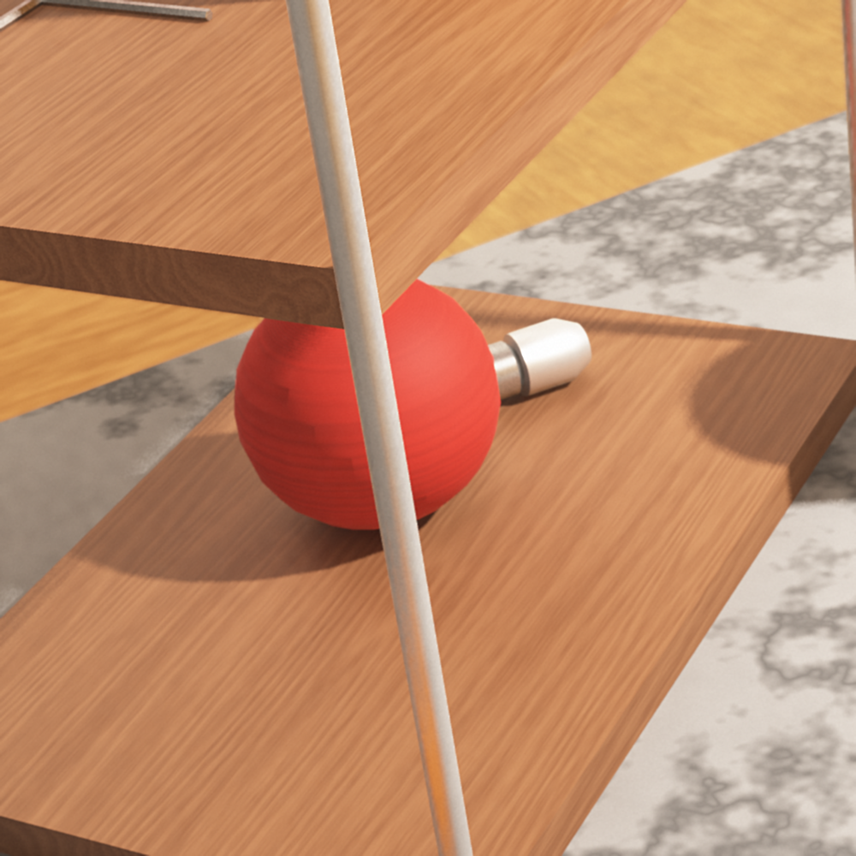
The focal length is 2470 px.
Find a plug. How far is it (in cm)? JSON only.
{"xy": [540, 357], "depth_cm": 81.3}
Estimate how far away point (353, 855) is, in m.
0.642
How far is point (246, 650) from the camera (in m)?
0.725
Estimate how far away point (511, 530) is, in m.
0.760
